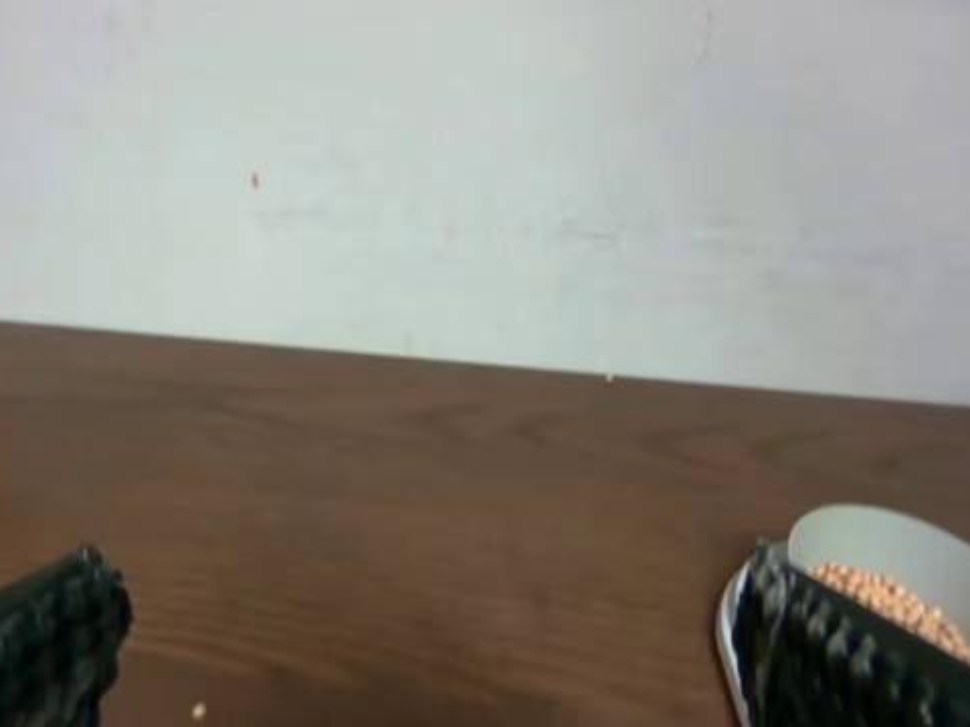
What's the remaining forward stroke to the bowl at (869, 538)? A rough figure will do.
225 millimeters
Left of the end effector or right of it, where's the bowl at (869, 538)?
right
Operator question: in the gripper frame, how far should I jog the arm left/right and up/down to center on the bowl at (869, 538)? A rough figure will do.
251 millimeters right, 185 millimeters down
